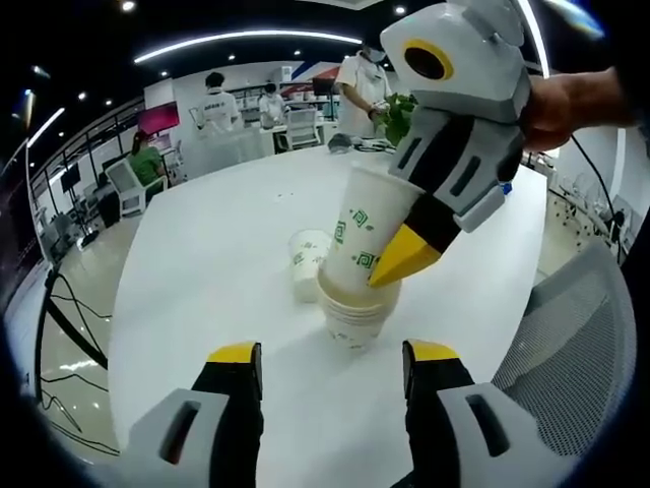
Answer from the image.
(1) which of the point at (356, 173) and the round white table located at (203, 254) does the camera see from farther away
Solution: The round white table located at (203, 254) is more distant.
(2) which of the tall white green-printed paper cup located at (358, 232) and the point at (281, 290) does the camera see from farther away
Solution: The point at (281, 290) is more distant.
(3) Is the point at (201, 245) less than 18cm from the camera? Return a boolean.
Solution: false
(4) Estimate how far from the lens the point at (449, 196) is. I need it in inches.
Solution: Looks like 4.0in.
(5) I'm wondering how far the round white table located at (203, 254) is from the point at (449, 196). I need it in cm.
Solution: Roughly 42.8cm.
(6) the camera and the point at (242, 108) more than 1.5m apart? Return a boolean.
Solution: true
